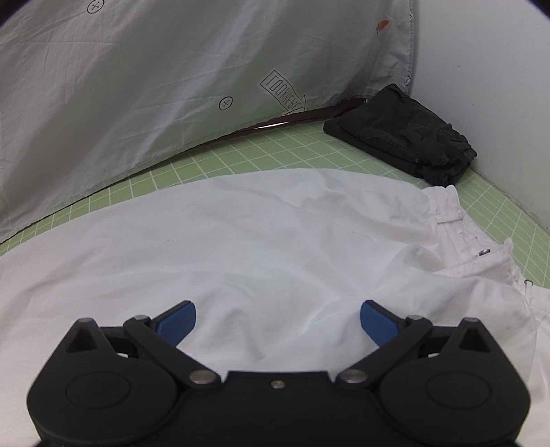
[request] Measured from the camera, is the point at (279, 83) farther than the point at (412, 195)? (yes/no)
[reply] Yes.
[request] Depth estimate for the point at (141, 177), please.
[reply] Roughly 38.1 cm.
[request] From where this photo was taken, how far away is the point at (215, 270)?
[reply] Roughly 22.8 cm.
